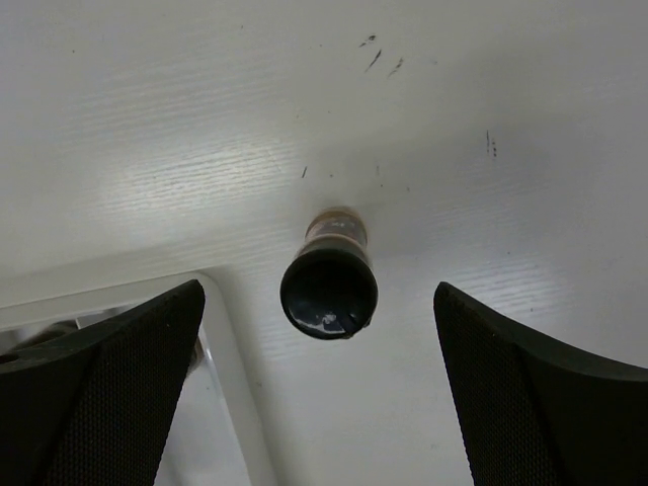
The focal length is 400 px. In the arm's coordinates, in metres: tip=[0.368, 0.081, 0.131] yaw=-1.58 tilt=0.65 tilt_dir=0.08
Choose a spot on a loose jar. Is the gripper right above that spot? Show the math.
Loose jar: pixel (329, 294)
Spot straight below the gripper: (320, 280)
Offset right in the picture ≈ 0.003 m
Offset up in the picture ≈ -0.006 m
Picture right, in the arm's axes = (cos(yaw), sin(yaw)) = (cos(-1.58), sin(-1.58)) = (-0.009, -1.000)
Picture up, in the arm's axes = (-sin(yaw), cos(yaw)) = (1.000, -0.009)
Move = offset right × picture right + offset up × picture up = 0.003 × (-0.009, -1.000) + (-0.006) × (1.000, -0.009) = (-0.006, -0.003) m
Target = tip + move = (0.368, 0.081) + (-0.006, -0.003) = (0.362, 0.078) m
Distance to move = √((-0.006)² + (-0.003)²) = 0.007 m
Lined up (within 0.02 m)? 0.007 < 0.02, so yes
